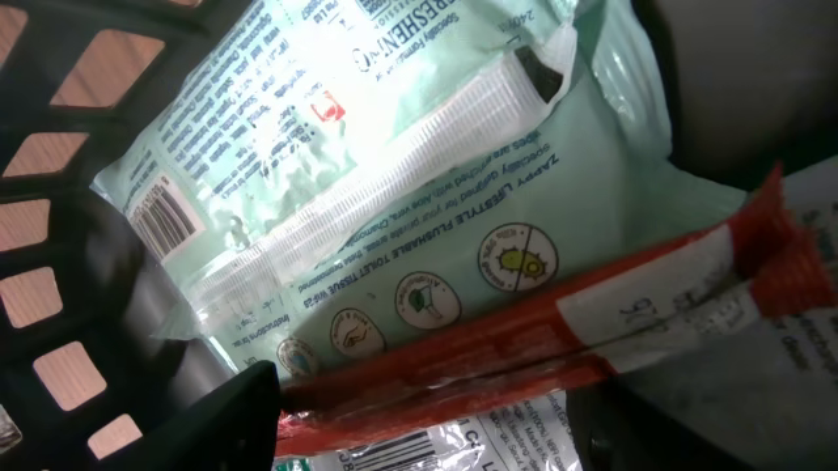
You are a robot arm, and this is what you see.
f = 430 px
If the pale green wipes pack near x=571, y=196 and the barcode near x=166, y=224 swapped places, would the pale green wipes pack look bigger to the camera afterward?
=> no
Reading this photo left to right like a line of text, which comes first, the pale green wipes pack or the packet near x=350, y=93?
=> the packet
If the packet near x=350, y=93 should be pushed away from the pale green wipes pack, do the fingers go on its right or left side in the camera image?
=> right
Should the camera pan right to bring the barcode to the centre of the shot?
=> no
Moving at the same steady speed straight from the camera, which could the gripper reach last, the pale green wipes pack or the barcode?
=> the barcode
